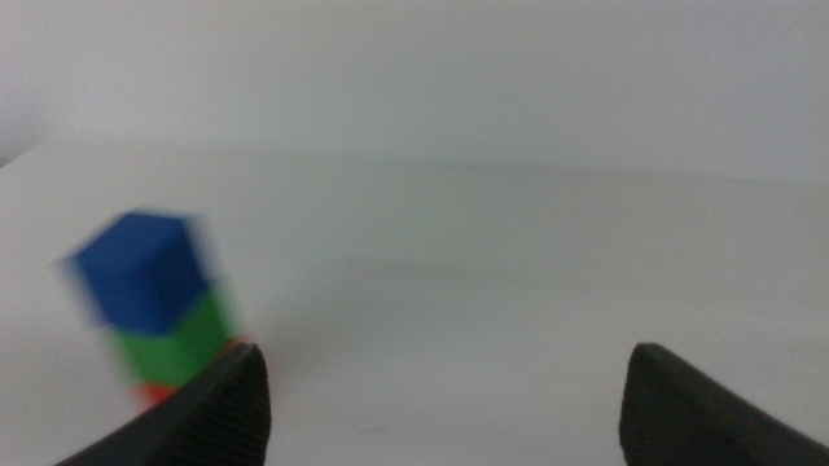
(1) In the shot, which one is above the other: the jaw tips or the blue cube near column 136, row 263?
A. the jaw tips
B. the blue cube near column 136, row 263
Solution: B
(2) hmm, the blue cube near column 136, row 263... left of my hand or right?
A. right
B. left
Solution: B
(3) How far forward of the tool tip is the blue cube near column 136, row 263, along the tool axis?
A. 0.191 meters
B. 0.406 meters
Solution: A
